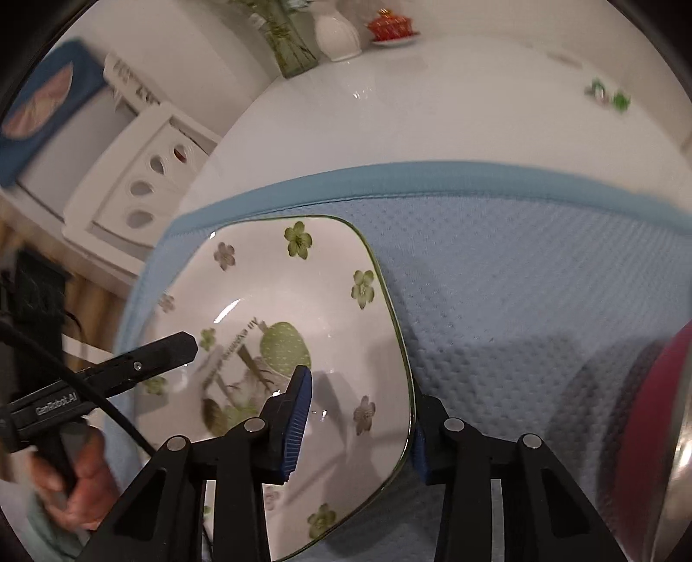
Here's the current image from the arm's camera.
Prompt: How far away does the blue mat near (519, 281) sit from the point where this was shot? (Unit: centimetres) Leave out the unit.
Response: 11.6

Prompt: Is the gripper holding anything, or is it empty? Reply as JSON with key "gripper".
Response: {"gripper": "holding something"}

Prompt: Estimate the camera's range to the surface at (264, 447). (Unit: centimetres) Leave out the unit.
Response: 7.0

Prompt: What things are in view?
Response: A flower-patterned plate, a blue mat, a white table, a white chair, a glass vase with stems, a white vase-like vessel, a small red and gold item, small green objects, part of a pink and metallic object, black grippers and a hand.

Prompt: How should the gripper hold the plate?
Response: Grip it gently but firmly by the rim and keep it steady, as it looks breakable.

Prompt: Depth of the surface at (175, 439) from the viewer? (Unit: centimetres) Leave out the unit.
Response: 6.3

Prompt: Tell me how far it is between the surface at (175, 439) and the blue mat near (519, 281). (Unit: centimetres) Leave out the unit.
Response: 16.1

